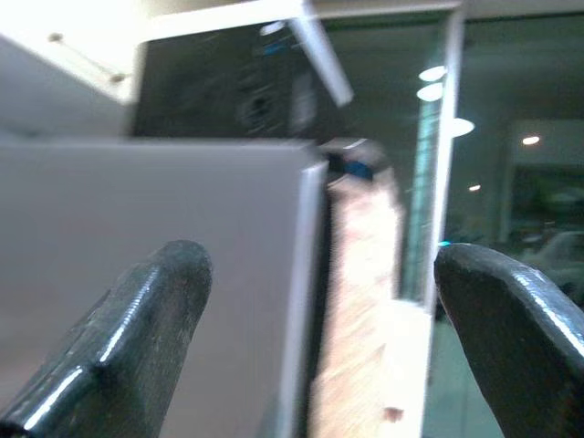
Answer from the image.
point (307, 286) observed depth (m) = 0.224
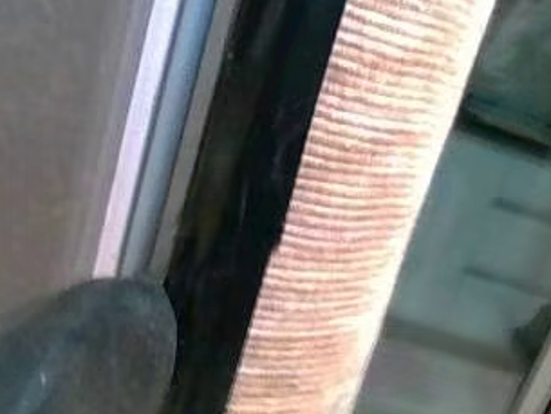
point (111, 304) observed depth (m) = 0.089
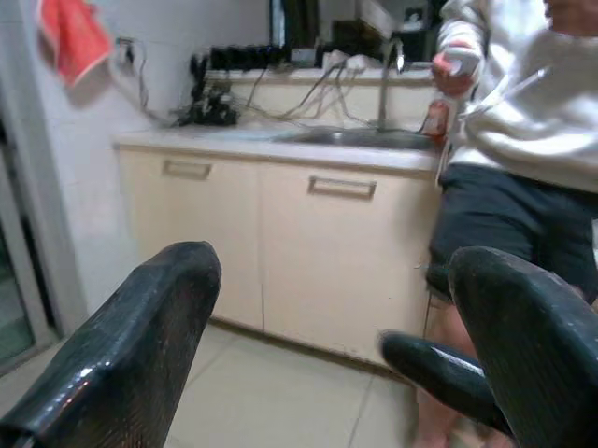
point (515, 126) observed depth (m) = 0.677
